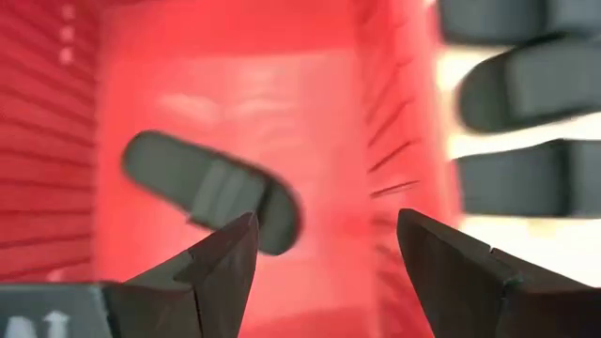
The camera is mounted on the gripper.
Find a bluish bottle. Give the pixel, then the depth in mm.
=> not in this picture
How far am I from the slide at <211, 192>, measured at the fingertips?
=> approximately 281 mm
